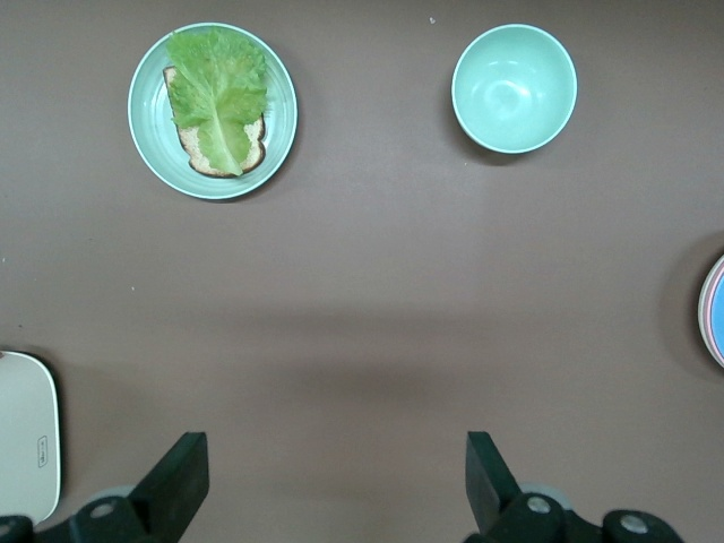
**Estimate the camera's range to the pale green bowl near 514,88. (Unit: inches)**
~20.1 inches.

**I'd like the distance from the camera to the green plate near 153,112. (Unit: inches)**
~20.4 inches.

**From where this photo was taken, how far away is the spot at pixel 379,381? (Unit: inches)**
~22.1 inches.

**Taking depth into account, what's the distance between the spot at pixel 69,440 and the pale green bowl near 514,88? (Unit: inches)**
~28.5 inches.

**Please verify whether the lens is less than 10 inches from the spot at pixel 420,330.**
No.

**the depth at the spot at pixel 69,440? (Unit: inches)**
~22.9 inches.

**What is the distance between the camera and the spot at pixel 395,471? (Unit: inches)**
~22.7 inches.

